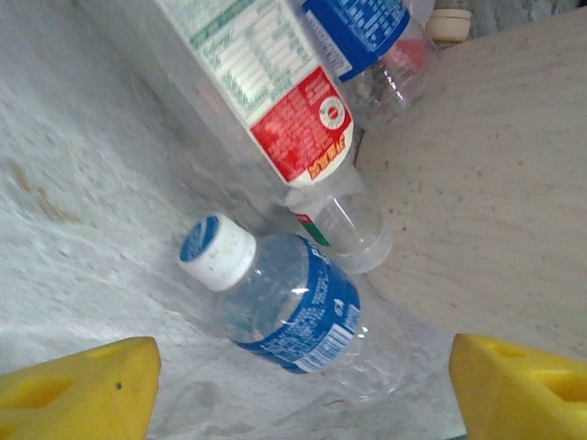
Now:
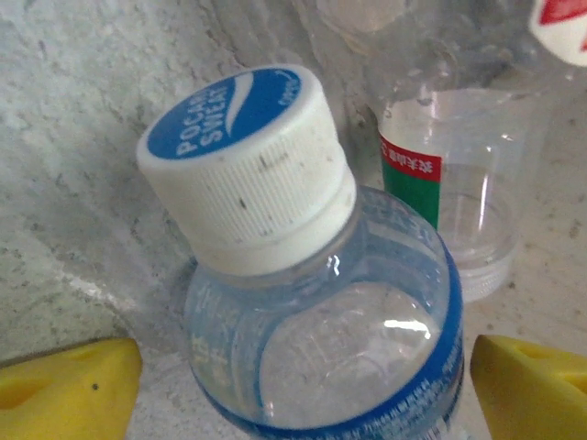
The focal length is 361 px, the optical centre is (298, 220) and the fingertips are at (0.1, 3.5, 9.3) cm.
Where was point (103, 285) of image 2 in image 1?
[181, 311]
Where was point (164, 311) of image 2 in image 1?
[211, 316]
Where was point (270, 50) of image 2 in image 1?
[220, 188]
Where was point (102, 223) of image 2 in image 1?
[173, 285]
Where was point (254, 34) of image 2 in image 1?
[210, 185]
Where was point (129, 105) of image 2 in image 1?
[169, 237]
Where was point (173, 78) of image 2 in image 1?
[181, 219]
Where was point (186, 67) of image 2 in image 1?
[185, 213]
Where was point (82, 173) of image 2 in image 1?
[159, 269]
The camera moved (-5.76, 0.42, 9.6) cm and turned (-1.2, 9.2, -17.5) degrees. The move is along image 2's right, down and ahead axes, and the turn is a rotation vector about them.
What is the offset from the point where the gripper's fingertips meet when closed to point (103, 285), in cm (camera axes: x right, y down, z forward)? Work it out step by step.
Match in image 1: (181, 311)
Lens distortion: small
Without the rotation = (181, 311) rotated by (1.2, -9.2, 17.5) degrees = (91, 258)
Disparity in y = 258 - 285 = -27 px
Pixels from centre = 258 - 220 = 38 px
Depth = (focal length * move down - pixels from centre * move ahead) / disparity = (361 * 0.42 - 38 * 9.6) / (-27) = (151.62 - 364.8) / (-27) = -213.18 / (-27) = 7.9 cm
Right of the camera = (x - centre x) * depth / focal length = (103 - 298) * 7.9 / 361 = -4.3 cm
Down from the camera = (y - centre y) * depth / focal length = (285 - 220) * 7.9 / 361 = 1.4 cm
Offset = (right, down, depth) - fingertips = (-4.3, 1.4, 7.9) - (0.1, 3.5, 9.3) = (-4.4, -2.1, -1.4) cm
Between the fingers? no
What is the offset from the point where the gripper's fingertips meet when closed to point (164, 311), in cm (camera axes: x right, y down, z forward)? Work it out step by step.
Match in image 1: (211, 316)
Lens distortion: small
Without the rotation = (211, 316) rotated by (1.2, -9.2, 17.5) degrees = (122, 272)
Disparity in x = 122 - 164 = -42 px
Pixels from centre = 122 - 298 = -176 px
Depth = (focal length * move right - pixels from centre * move ahead) / disparity = (361 * (-5.76) - (-176) * 9.6) / (-42) = (-2079.36 - (-1689.6)) / (-42) = -389.76 / (-42) = 9.3 cm
Right of the camera = (x - centre x) * depth / focal length = (164 - 298) * 9.3 / 361 = -3.5 cm
Down from the camera = (y - centre y) * depth / focal length = (311 - 220) * 9.3 / 361 = 2.3 cm
Offset = (right, down, depth) - fingertips = (-3.5, 2.3, 9.3) - (0.1, 3.5, 9.3) = (-3.6, -1.2, 0.0) cm
Between the fingers? maybe
